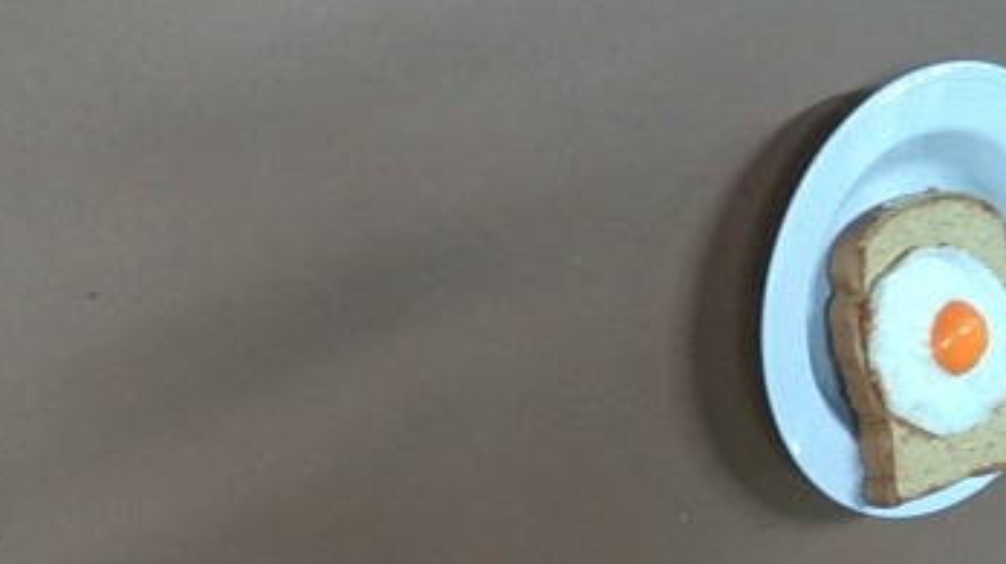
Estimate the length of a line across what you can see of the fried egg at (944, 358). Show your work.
Actual span ≈ 8.7 cm
Edge pixels: (939, 432), (952, 250)
Span in the image = √((952 − 939)² + (432 − 250)²) = 182 px
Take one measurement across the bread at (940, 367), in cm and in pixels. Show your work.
Actual span ≈ 13.7 cm
Edge pixels: (901, 198), (965, 474)
Span in the image = √((965 − 901)² + (474 − 198)²) = 283 px
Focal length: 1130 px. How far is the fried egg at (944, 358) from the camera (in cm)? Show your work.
Depth = focal length × actual span / span in the image = 1130 × 8.7 / 182 = 54.0 cm
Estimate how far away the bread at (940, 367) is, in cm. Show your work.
Depth = focal length × actual span / span in the image = 1130 × 13.7 / 283 = 54.7 cm
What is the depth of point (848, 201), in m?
0.527
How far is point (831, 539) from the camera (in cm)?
58.6
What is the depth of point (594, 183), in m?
0.486
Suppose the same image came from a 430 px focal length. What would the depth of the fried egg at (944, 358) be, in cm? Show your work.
Depth = focal length × actual span / span in the image = 430 × 8.7 / 182 = 20.6 cm
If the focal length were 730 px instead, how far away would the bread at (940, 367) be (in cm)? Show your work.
Depth = focal length × actual span / span in the image = 730 × 13.7 / 283 = 35.3 cm
